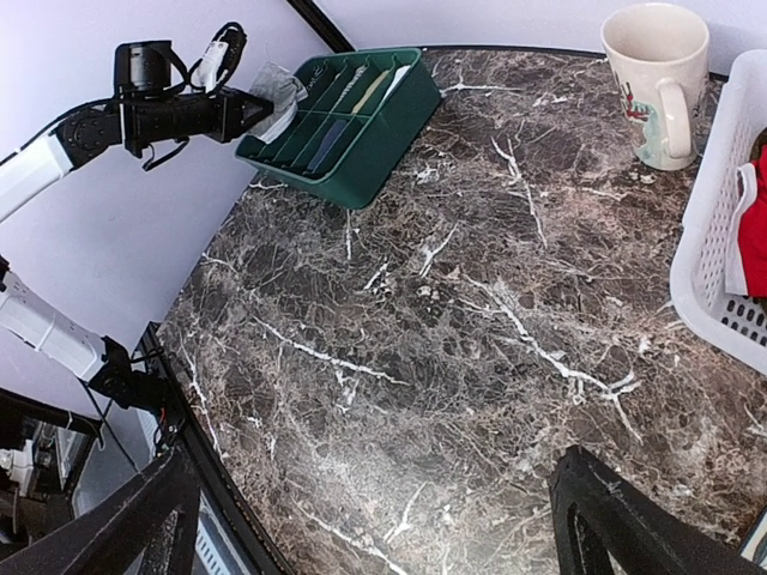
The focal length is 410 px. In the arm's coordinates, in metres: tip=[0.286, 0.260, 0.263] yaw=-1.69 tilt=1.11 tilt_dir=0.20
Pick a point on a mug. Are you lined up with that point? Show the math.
Mug: pixel (656, 42)
Spot straight below the gripper: (547, 501)
Offset right in the picture ≈ 0.214 m
Offset up in the picture ≈ 0.313 m
Picture right, in the arm's axes = (cos(yaw), sin(yaw)) = (cos(-1.69), sin(-1.69)) = (-0.119, -0.993)
Picture up, in the arm's axes = (-sin(yaw), cos(yaw)) = (0.993, -0.119)
Move = offset right × picture right + offset up × picture up = 0.214 × (-0.119, -0.993) + 0.313 × (0.993, -0.119) = (0.285, -0.250) m
Target = tip + move = (0.286, 0.260) + (0.285, -0.250) = (0.571, 0.010) m
Length of the move = √(0.285² + (-0.250)²) = 0.379 m
Lined up (within 0.02 m)? 0.379 ≥ 0.02, so no
